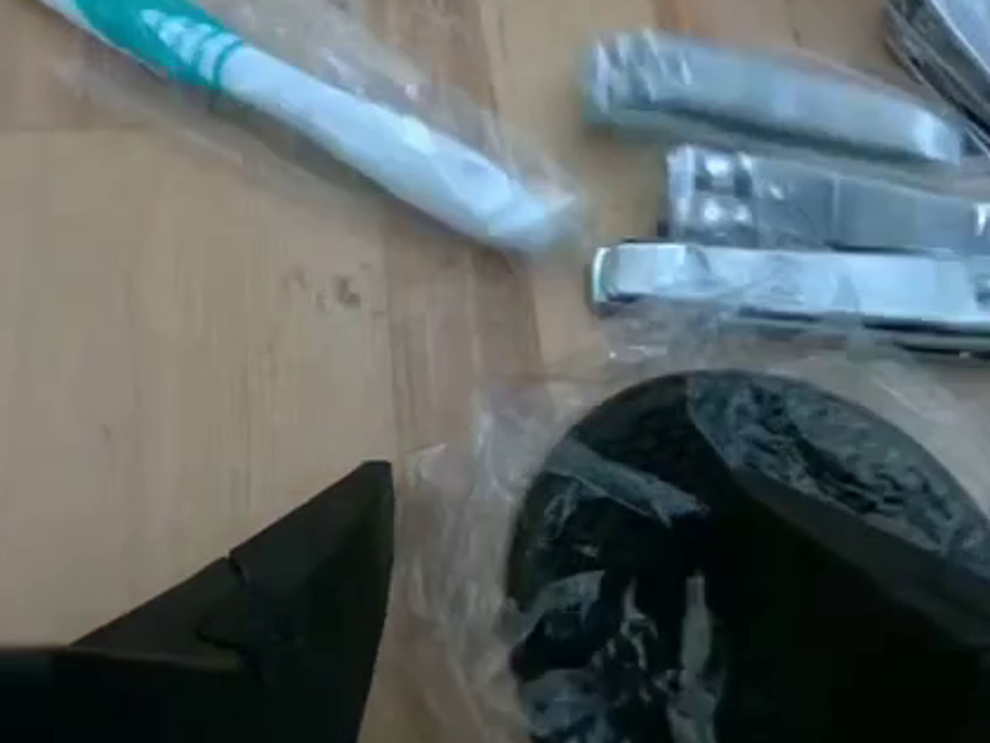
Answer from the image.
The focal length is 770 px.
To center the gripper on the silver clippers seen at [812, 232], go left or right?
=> Right.
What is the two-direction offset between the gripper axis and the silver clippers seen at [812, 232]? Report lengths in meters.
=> Right 0.042 meters, up 0.033 meters.
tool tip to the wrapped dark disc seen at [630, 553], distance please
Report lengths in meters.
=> Roughly 0.021 meters.
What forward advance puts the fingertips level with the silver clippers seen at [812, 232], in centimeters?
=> Roughly 2.2 centimeters.
